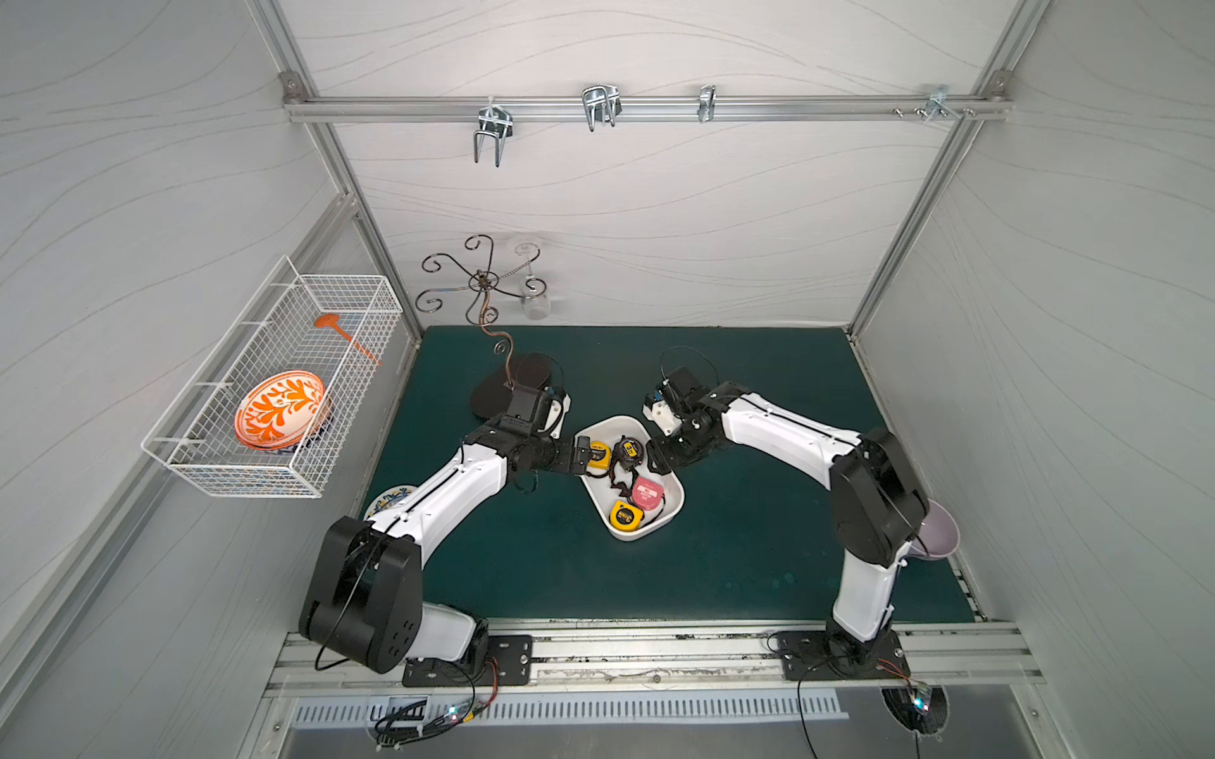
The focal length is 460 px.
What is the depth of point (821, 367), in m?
1.19
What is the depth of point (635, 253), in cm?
110.2
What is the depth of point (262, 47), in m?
0.74
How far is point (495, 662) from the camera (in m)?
0.74
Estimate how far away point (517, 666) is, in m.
0.74
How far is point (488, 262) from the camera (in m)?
0.90
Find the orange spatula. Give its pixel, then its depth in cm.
(330, 321), 79.5 cm
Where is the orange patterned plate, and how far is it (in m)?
(277, 413), 0.645 m
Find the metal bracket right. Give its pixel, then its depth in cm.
(939, 102), 78.0 cm
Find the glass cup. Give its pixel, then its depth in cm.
(535, 304), 102.7 cm
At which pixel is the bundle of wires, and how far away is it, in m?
(472, 703), 0.668 m
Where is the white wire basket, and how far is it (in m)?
(275, 405), 0.646 m
